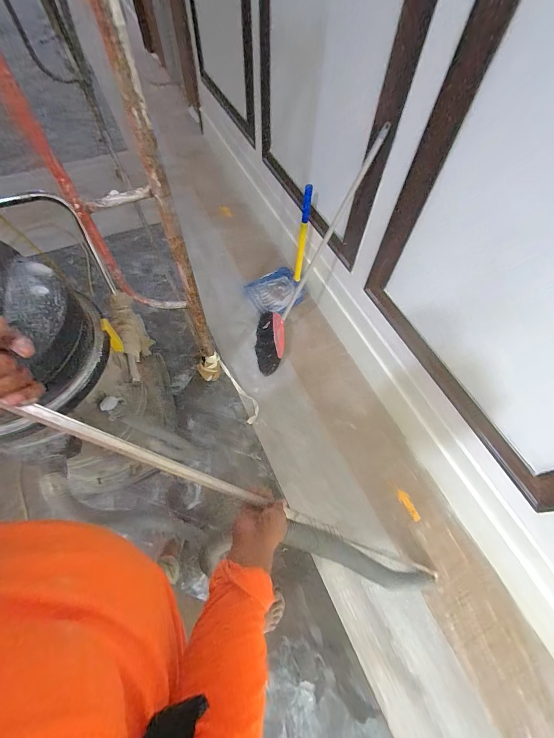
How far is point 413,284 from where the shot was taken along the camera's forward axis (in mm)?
1129

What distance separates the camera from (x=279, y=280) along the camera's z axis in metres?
1.889

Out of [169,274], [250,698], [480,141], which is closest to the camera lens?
[250,698]

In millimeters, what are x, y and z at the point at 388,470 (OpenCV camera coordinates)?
(488, 443, 1386)

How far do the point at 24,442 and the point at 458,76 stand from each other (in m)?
1.323

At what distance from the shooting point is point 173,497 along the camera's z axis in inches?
50.87

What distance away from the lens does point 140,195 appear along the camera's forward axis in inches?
29.17

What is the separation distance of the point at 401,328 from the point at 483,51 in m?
0.759

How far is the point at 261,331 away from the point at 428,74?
1.142 m

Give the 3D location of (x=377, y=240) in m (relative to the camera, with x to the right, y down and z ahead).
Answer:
(0.404, -0.520, 1.281)

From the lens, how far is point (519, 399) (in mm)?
964

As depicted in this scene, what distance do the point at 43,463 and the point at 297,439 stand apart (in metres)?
0.937

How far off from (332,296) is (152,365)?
939 mm

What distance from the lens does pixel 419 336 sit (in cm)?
118.8

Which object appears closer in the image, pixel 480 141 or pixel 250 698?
pixel 250 698

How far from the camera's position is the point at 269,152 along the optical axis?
1749mm

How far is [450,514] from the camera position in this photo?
4.249 feet

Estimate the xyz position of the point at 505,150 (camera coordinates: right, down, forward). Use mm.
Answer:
(543, -520, 756)

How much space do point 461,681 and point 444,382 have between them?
0.930 m

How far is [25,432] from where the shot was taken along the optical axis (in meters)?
0.714

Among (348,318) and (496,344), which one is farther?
(348,318)

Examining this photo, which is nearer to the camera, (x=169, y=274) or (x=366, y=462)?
(x=366, y=462)

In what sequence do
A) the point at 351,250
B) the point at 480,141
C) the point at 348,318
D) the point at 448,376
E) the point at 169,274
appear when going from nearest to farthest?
the point at 480,141 → the point at 448,376 → the point at 351,250 → the point at 348,318 → the point at 169,274
